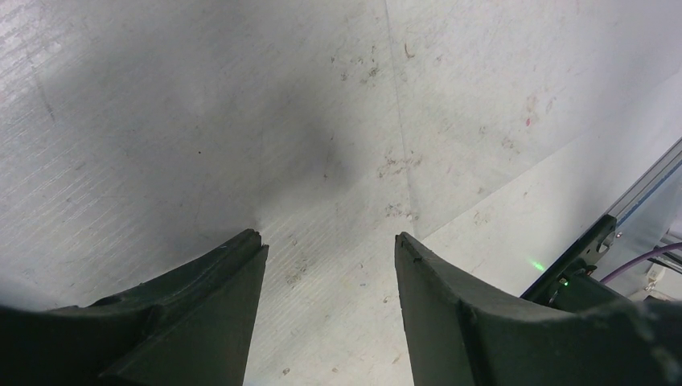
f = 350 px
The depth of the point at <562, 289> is 14.7 inches.
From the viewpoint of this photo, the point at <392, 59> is 5.9 inches away.
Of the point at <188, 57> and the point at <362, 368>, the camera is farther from the point at <362, 368>.
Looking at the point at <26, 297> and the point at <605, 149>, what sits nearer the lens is the point at <26, 297>.
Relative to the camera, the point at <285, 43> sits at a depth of 4.9 inches.
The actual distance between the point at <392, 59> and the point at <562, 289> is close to 13.8 inches.
